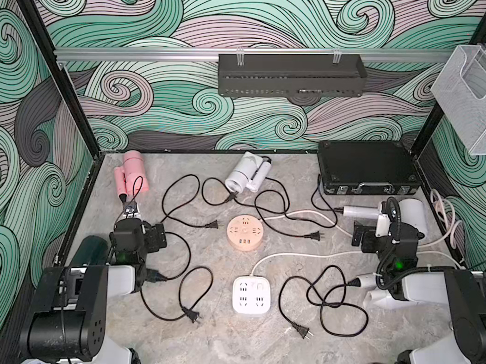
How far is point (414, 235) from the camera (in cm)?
72.5
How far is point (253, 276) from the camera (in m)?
0.91
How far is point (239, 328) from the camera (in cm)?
84.1
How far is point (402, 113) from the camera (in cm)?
117.3
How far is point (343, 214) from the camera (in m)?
1.04
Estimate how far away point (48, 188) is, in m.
0.99
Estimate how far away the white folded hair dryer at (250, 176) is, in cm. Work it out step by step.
Edges: (233, 168), (266, 185)
Actual size ≈ 12.2 cm
Apparent size = sqrt((266 - 233)^2 + (185 - 168)^2) = 37 px
Focal length ≈ 340 px
Distance = focal length * actual size / apparent size = 340 * 12.2 / 37 = 112.1 cm
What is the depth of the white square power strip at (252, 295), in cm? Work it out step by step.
Edges: (232, 295), (271, 295)
Actual size ≈ 10.1 cm
Apparent size = 271 - 232 = 39 px
Distance = focal length * actual size / apparent size = 340 * 10.1 / 39 = 88.1 cm
